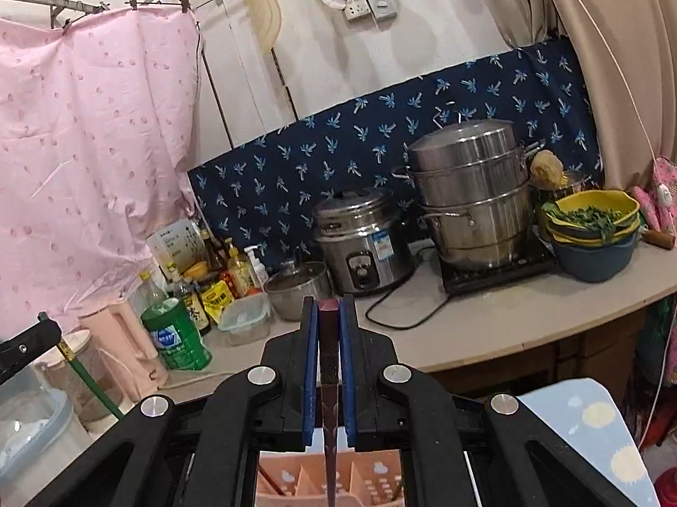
Please tell me the depth of the basket at [369, 478] as seen from the camera. In m, please. -> Somewhere near 0.328 m.
Please tell me the depth of the rice cooker at [366, 251] as seen from the camera. In m, please. -> Somewhere near 0.877 m.
Can you estimate how wide the rice cooker at [366, 251] actually is in m? -> It's about 0.216 m across.
